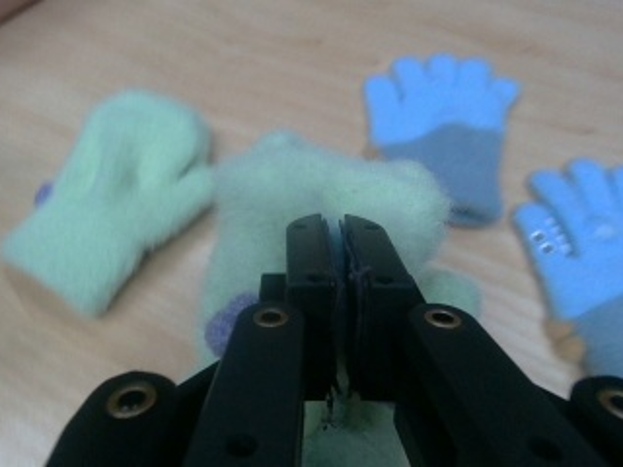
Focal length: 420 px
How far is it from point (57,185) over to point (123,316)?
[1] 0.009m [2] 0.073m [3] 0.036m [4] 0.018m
[2]
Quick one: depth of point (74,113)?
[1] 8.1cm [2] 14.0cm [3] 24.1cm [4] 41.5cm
[3]
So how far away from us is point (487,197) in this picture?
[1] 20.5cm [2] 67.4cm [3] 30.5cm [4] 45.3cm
[1]
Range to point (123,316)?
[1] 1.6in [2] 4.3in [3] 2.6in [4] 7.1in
[4]
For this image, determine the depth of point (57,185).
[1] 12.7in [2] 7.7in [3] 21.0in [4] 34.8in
[2]
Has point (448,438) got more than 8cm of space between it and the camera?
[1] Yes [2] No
[2]
